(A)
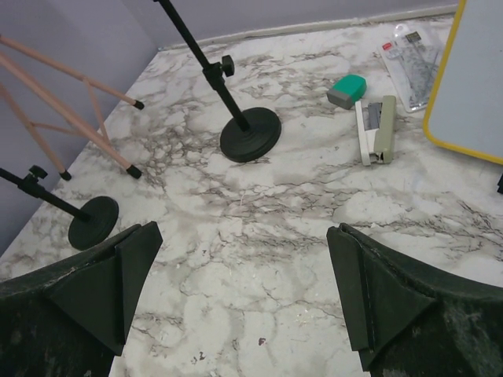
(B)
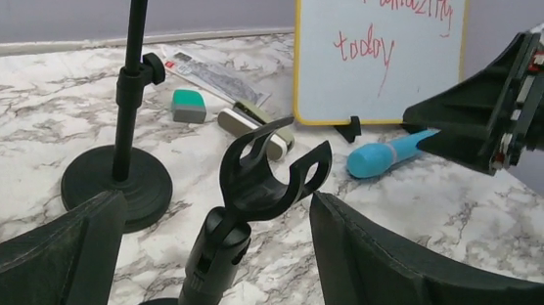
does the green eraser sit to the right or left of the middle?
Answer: left
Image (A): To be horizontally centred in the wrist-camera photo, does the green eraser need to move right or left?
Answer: left
